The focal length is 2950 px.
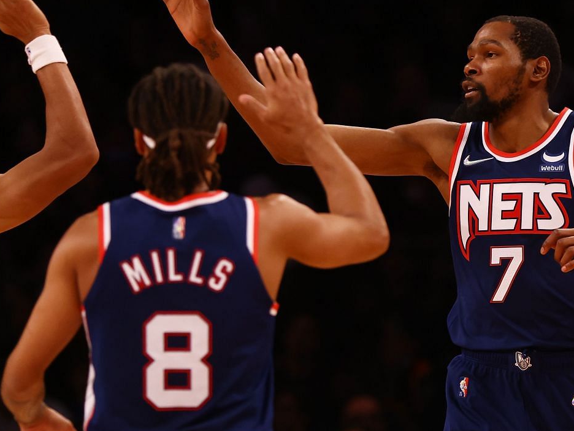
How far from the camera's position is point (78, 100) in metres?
9.79

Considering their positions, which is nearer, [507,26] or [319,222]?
[319,222]

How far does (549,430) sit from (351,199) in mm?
2315

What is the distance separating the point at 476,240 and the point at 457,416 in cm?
65

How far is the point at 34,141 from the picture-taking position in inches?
1020

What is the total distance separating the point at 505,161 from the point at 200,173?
2488 millimetres

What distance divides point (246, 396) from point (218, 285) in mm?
340

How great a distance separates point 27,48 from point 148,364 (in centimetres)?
219

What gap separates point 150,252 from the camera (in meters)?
8.36

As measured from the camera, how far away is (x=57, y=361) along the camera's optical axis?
24331 mm

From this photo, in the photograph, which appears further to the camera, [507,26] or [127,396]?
[507,26]

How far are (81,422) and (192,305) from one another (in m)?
15.3

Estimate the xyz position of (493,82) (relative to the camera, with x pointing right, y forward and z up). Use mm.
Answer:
(774, 11048, 496)

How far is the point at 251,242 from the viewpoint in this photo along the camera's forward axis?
8422mm

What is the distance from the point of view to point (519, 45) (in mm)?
11147

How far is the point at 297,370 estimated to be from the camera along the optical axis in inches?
910

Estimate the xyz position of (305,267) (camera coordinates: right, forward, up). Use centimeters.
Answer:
(15, 2389, -42)

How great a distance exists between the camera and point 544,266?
34.9ft

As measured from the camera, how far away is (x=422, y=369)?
2248cm

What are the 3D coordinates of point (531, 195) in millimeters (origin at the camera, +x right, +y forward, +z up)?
(886, 10673, 72)

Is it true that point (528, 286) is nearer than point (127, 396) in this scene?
No
